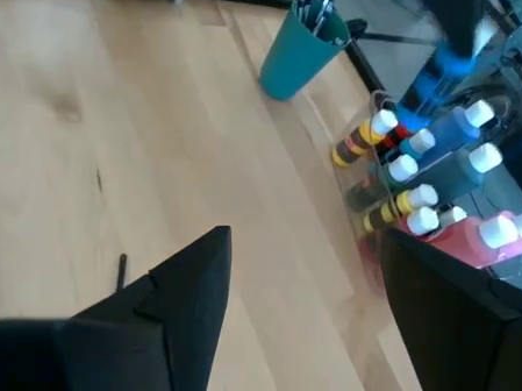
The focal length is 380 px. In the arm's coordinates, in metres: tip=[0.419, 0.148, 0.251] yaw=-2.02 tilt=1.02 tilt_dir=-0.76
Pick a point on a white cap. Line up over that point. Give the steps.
White cap: pixel (498, 228)
Where the gripper would land: (146, 362)
Offset right in the picture: about 0.283 m
Offset up in the picture: about 0.115 m
Picture right, in the arm's axes = (cos(yaw), sin(yaw)) = (cos(-2.02), sin(-2.02)) = (-0.434, -0.901)
Picture up, in the arm's axes = (-sin(yaw), cos(yaw)) = (0.901, -0.434)
Move = offset right * picture right + offset up * picture up = 0.283 * (-0.434, -0.901) + 0.115 * (0.901, -0.434) = (-0.019, -0.305) m
New position = tip + move = (0.419, 0.148) + (-0.019, -0.305) = (0.400, -0.157) m
Distance to move = sqrt((-0.019)^2 + (-0.305)^2) = 0.306 m
Lined up before the move (within 0.02 m)? 0.306 >= 0.02, so no
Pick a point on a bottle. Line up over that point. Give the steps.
Bottle: pixel (471, 240)
Where the gripper would land: (146, 362)
Offset right in the picture: about 0.270 m
Offset up in the picture: about 0.110 m
Picture right, in the arm's axes = (cos(yaw), sin(yaw)) = (cos(-2.02), sin(-2.02)) = (-0.434, -0.901)
Picture up, in the arm's axes = (-sin(yaw), cos(yaw)) = (0.901, -0.434)
Move = offset right * picture right + offset up * picture up = 0.270 * (-0.434, -0.901) + 0.110 * (0.901, -0.434) = (-0.018, -0.291) m
New position = tip + move = (0.419, 0.148) + (-0.018, -0.291) = (0.401, -0.143) m
Distance to move = sqrt((-0.018)^2 + (-0.291)^2) = 0.292 m
Lined up before the move (within 0.02 m)? 0.292 >= 0.02, so no
